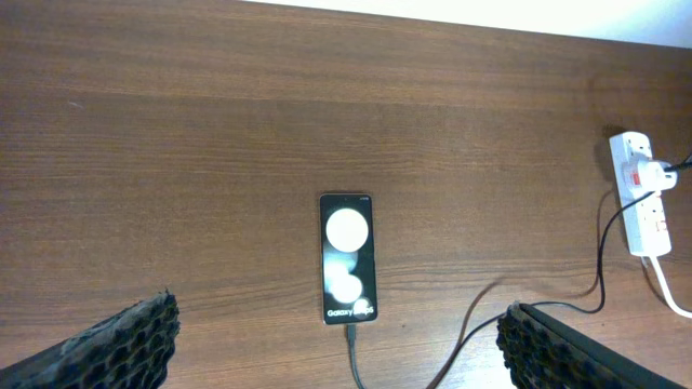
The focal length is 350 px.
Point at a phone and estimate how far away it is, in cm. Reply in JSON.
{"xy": [349, 286], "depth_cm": 44.9}
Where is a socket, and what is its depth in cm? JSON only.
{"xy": [630, 145], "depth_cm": 58.7}
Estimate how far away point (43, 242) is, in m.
0.383
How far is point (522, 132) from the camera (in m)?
0.570
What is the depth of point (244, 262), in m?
0.431
